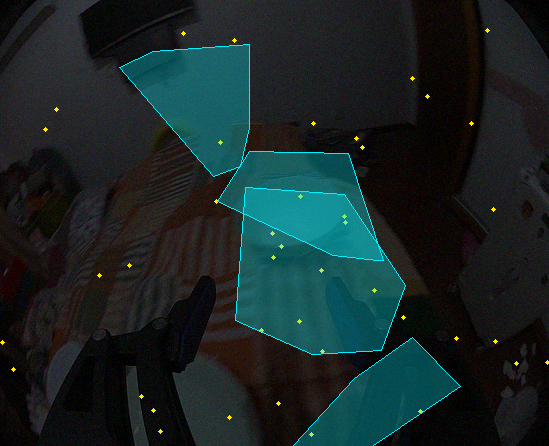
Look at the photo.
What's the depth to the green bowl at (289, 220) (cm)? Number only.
33.4
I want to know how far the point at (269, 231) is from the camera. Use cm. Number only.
32.6
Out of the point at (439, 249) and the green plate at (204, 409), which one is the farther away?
point at (439, 249)
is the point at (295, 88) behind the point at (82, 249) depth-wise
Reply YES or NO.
YES.
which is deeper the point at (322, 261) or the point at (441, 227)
point at (441, 227)
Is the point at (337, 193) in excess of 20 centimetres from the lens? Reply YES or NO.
YES.
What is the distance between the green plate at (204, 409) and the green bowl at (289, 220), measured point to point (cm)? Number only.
28.2
